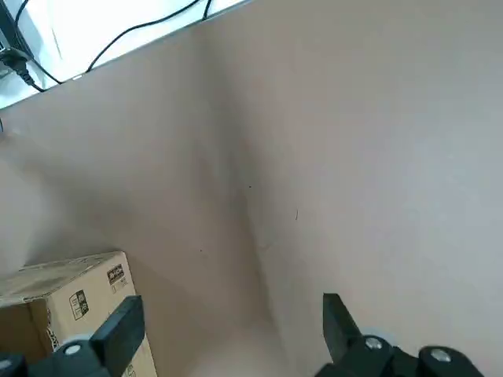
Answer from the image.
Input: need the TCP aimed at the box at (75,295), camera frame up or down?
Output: It's down.
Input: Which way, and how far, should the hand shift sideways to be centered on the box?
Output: 0.253 m left to line up with the box.
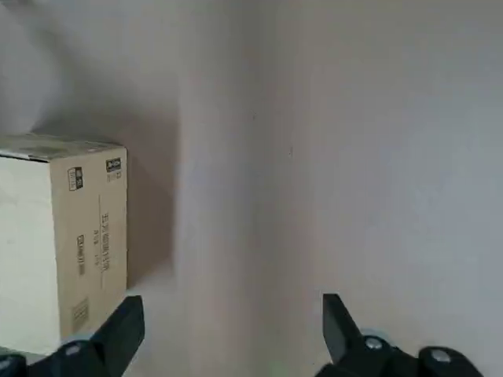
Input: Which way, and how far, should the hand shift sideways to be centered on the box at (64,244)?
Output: 0.290 m left to line up with the box at (64,244).
